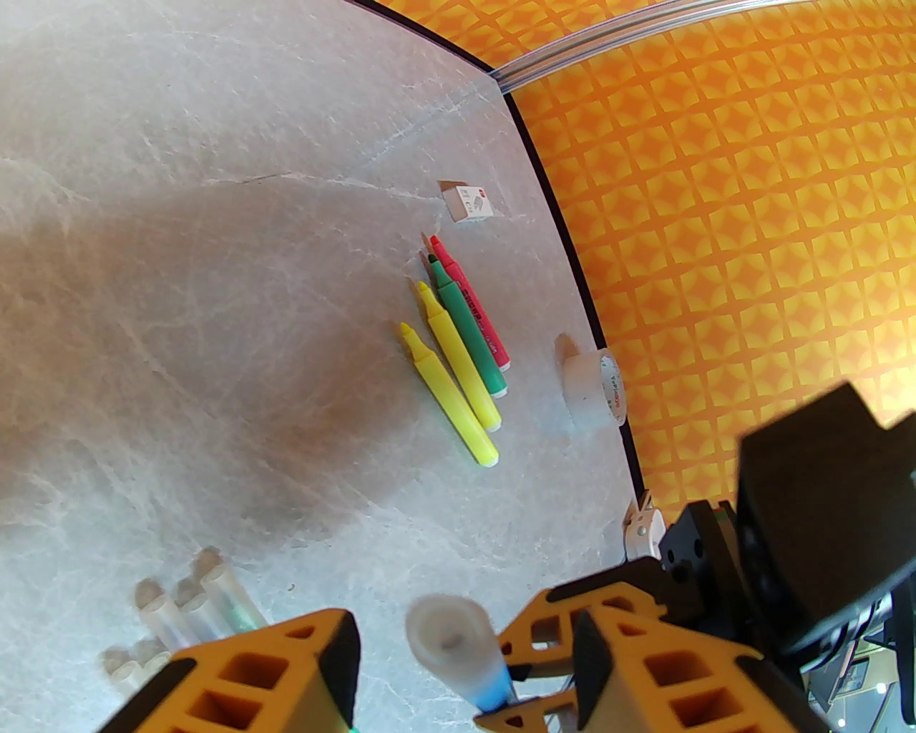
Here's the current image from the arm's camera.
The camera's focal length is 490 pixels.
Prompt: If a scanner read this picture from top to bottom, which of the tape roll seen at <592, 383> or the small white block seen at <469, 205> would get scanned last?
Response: the tape roll

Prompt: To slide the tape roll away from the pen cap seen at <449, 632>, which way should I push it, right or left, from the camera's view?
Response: right

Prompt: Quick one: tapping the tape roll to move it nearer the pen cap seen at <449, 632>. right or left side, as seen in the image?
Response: right

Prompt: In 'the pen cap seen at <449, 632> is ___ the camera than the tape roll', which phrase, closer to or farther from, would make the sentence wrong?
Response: farther from

